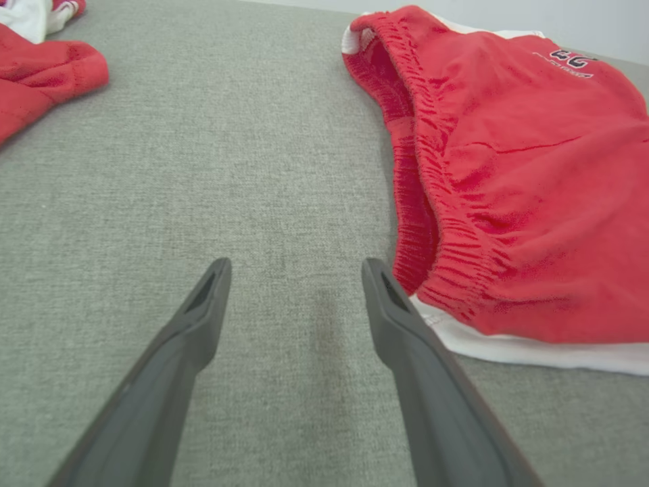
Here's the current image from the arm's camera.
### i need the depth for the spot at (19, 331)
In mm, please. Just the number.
102

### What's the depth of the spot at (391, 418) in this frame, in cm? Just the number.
12.0

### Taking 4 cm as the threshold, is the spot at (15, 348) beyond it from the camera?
yep

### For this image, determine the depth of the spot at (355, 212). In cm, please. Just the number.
15.4

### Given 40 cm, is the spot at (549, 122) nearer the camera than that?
yep

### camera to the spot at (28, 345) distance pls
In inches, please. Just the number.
4.0

